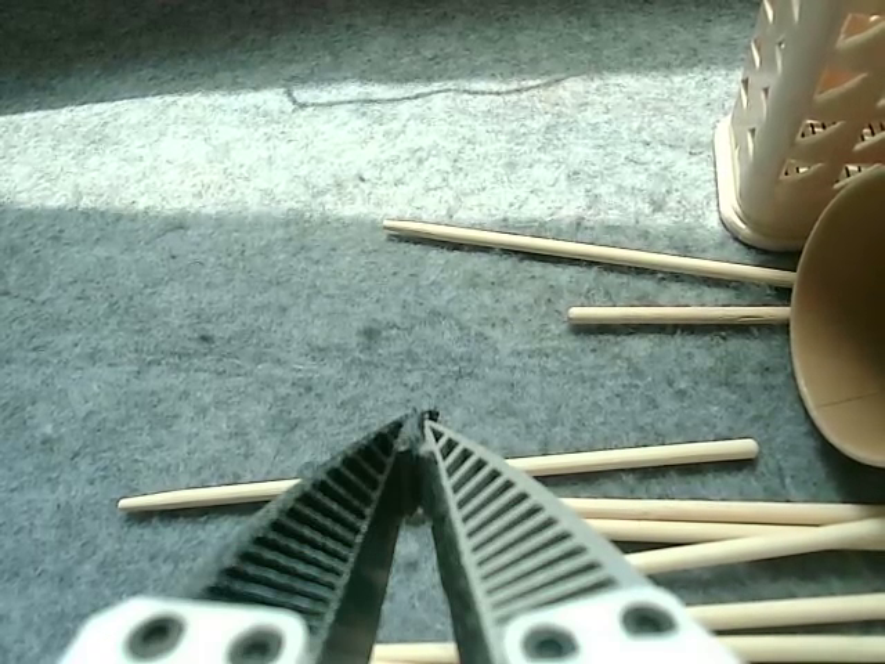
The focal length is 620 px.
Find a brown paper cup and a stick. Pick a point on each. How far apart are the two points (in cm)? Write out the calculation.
Brown paper cup: at (837, 314), depth ≈ 18.9 cm
Stick: at (412, 228), depth ≈ 24.2 cm
Difference in the image plane ≈ 13.5 cm
Depth difference = 24.2 − 18.9 = 5.3 cm
Total distance = √(difference in the image plane² + depth difference²) = √(13.5² + 5.3²) = 14.5 cm
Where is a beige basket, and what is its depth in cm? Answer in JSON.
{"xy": [804, 132], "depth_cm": 18.5}
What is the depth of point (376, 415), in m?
0.203
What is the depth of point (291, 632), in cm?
7.1
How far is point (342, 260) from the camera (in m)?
0.244
